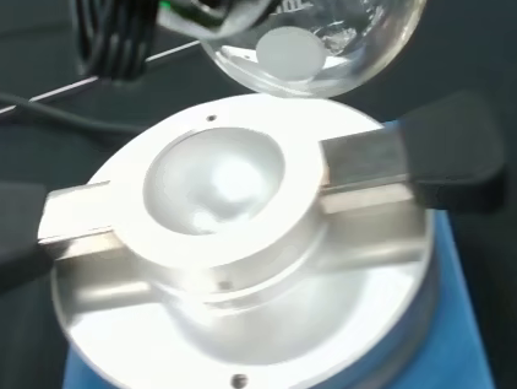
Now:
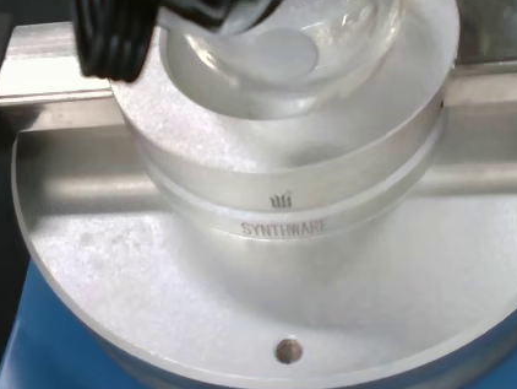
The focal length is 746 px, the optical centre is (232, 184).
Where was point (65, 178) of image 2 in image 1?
[88, 288]
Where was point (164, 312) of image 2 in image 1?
[159, 366]
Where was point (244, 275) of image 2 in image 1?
[209, 337]
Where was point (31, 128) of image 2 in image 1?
[63, 256]
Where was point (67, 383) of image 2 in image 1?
out of view
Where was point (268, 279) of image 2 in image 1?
[225, 337]
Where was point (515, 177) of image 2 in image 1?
[379, 254]
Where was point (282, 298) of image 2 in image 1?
[234, 349]
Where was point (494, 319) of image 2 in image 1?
[366, 345]
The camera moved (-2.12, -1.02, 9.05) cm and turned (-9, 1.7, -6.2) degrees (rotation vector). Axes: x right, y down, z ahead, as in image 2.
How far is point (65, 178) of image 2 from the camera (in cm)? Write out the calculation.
Match in image 1: (88, 288)
Lens distortion: small
Corrected for the turn = (88, 288) rotated by (9, -1.7, 6.2) degrees = (62, 153)
Parallax in y = 153 - 178 = -25 px
Pixels from centre = 153 - 184 = -31 px
Depth = (focal length × move down - pixels from centre × move ahead) / parallax = (746 × (-1.02) - (-31) × 9.05) / (-25) = (-760.92 - (-280.55)) / (-25) = -480.37 / (-25) = 19.2 cm
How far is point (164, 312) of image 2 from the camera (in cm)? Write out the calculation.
Match in image 1: (159, 366)
Lens distortion: small
Corrected for the turn = (159, 366) rotated by (9, -1.7, 6.2) degrees = (126, 236)
Parallax in y = 236 - 312 = -76 px
Pixels from centre = 236 - 184 = 52 px
Depth = (focal length × move down - pixels from centre × move ahead) / parallax = (746 × (-1.02) - 52 × 9.05) / (-76) = (-760.92 - 470.6) / (-76) = -1231.52 / (-76) = 16.2 cm
